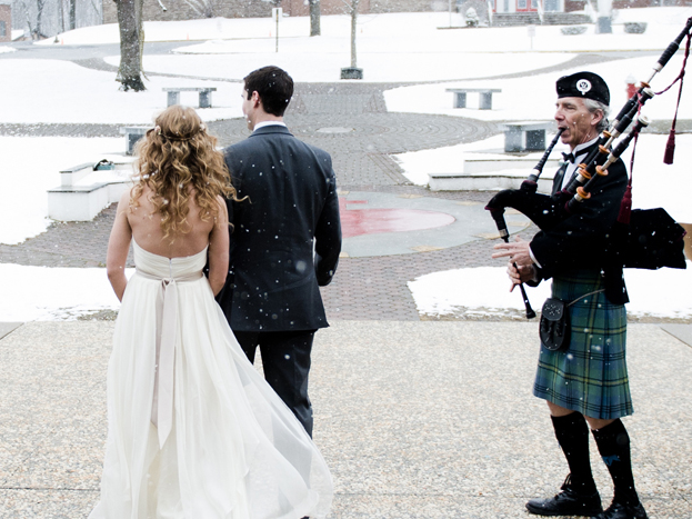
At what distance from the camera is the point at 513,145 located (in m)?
16.1

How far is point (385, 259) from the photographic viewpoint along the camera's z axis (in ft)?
28.6

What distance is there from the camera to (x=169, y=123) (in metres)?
2.90

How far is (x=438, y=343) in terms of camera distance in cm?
595

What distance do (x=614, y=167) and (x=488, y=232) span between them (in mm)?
6800

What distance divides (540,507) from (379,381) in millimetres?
1816

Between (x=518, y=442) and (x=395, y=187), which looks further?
(x=395, y=187)

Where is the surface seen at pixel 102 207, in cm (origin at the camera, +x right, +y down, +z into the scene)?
(-351, -75, 1147)

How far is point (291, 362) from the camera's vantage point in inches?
132

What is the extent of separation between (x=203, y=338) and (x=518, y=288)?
4.95m

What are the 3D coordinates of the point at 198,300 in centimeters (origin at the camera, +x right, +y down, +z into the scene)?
(-57, 16, 308)

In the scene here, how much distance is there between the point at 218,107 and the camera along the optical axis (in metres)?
24.3

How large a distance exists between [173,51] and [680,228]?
143 feet

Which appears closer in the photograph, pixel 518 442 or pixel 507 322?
pixel 518 442

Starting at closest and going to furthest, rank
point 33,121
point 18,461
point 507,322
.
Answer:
point 18,461 < point 507,322 < point 33,121

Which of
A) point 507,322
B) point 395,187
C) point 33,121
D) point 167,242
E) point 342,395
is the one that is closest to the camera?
point 167,242

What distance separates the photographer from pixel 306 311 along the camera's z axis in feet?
10.9

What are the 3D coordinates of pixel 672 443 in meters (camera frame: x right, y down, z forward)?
(1.72, 0.97, 4.20)

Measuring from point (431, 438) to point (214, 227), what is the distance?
1.89m

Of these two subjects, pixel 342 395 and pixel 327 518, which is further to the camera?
pixel 342 395

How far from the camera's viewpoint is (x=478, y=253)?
885 cm

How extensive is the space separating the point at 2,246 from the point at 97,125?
12.3m

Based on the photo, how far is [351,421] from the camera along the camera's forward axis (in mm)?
4500
